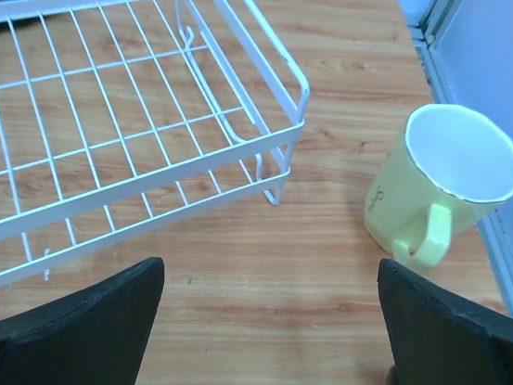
For a two-finger grasp, how wide is the yellow-green mug (millimeters)? No need to be exact. Return JSON. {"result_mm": 75}
From the image, estimate how long the yellow-green mug really is. Report lengths in millimeters. No need to be exact. Return JSON. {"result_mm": 122}
i need the depth for the yellow-green mug
Report lengths in millimeters. No need to be exact. Return JSON. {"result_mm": 274}
The dish rack at (14, 186) from the yellow-green mug at (453, 166), distance (millimeters)? No need to be exact. Return JSON. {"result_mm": 333}
